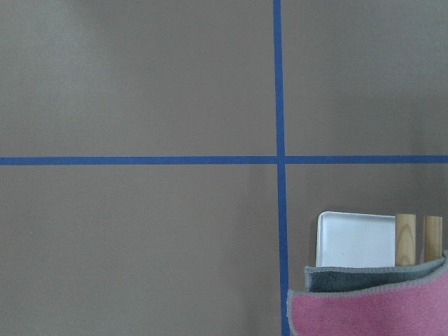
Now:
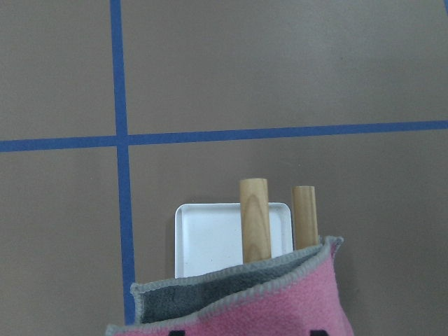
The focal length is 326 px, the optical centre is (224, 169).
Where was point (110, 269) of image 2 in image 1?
[271, 251]
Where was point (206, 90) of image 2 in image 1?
[344, 122]
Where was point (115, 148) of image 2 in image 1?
[275, 165]
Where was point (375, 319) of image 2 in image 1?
out of view
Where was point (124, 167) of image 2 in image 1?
[282, 180]
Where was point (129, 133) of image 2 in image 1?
[286, 154]
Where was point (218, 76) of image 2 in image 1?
[355, 111]
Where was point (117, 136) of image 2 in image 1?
[278, 156]
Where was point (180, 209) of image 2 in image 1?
[322, 215]
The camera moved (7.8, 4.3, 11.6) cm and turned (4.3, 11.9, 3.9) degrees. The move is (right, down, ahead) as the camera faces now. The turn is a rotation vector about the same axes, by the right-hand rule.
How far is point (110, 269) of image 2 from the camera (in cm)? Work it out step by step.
In image 1: (271, 251)
Lens distortion: small
Without the rotation = (271, 251) rotated by (-4.3, -11.9, -3.9) degrees = (210, 276)
Shift in x = 210 − 110 = 100 px
Pixels from centre = 210 − 224 = -14 px
Depth = (focal length × move right − pixels from centre × move ahead) / shift = (326 × 7.8 − (-14) × 11.6) / 100 = (2542.8 − (-162.4)) / 100 = 2705.2 / 100 = 27.1 cm
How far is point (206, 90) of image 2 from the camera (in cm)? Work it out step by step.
In image 1: (344, 122)
Lens distortion: small
Without the rotation = (344, 122) rotated by (-4.3, -11.9, -3.9) degrees = (269, 143)
Shift in x = 269 − 206 = 63 px
Pixels from centre = 269 − 224 = 45 px
Depth = (focal length × move right − pixels from centre × move ahead) / shift = (326 × 7.8 − 45 × 11.6) / 63 = (2542.8 − 522) / 63 = 2020.8 / 63 = 32.1 cm
